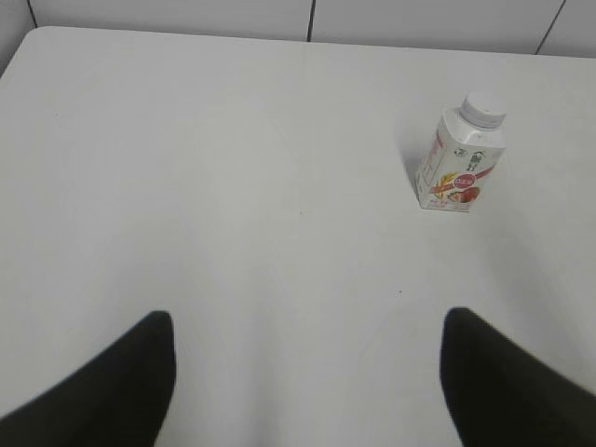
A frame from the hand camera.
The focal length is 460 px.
Which way should the gripper drift, left or right, to bump into the white cap @ (482, 109)?
right
When grasped by the same hand, would the white bottle @ (468, 146) stick out less far from the fingers than the white cap @ (482, 109)?
no
Would a sleeve tailored to the white bottle @ (468, 146) be too loose on the white cap @ (482, 109)?
yes
